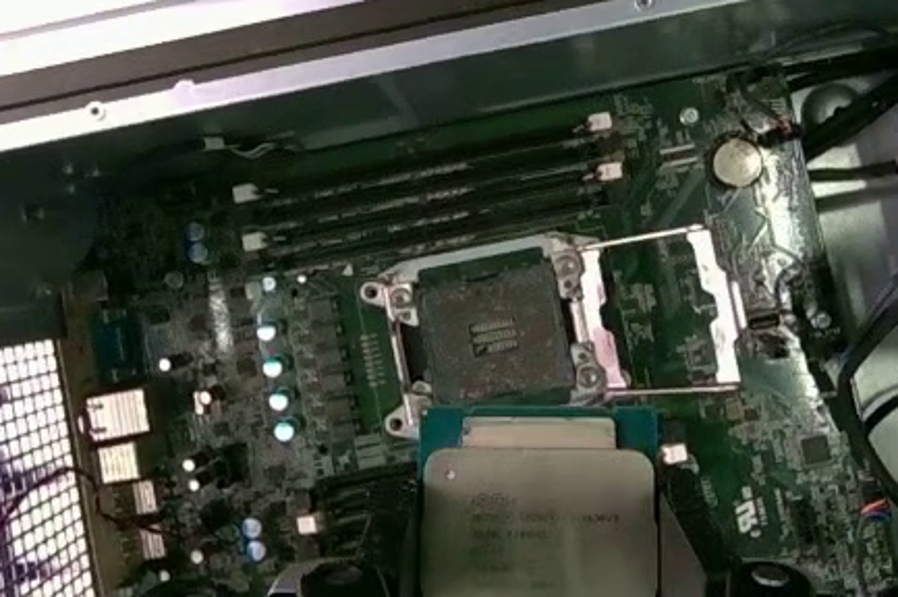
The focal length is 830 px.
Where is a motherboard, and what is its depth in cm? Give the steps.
Position in the image: (274, 307)
Opposite edges: (82, 427), (841, 331)
Span in pixels = √((841 - 82)² + (427 - 331)²) = 765 px
Physical span ≈ 30.6 cm
Distance = focal length × physical span / span in pixels = 830 × 30.6 / 765 = 33.2 cm
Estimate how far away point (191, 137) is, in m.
0.297
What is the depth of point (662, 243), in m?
0.345
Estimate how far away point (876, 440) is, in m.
0.351
